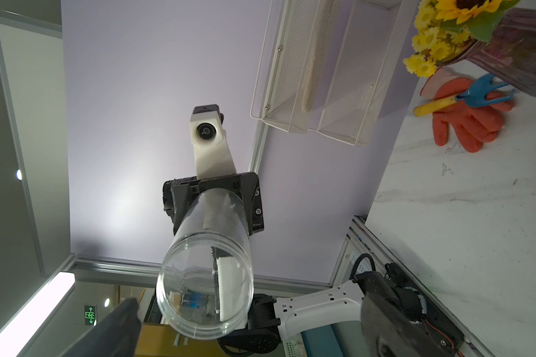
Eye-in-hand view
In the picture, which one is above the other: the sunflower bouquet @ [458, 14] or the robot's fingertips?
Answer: the sunflower bouquet @ [458, 14]
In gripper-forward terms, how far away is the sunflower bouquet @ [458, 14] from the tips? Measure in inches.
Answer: 10.2 inches
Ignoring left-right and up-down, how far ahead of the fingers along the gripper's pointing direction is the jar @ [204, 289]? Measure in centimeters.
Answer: 4.1 centimeters
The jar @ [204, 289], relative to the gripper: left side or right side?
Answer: left
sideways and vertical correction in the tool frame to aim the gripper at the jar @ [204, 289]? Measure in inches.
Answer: left: 1.2 inches / down: 1.6 inches
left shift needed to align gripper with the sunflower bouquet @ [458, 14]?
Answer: no
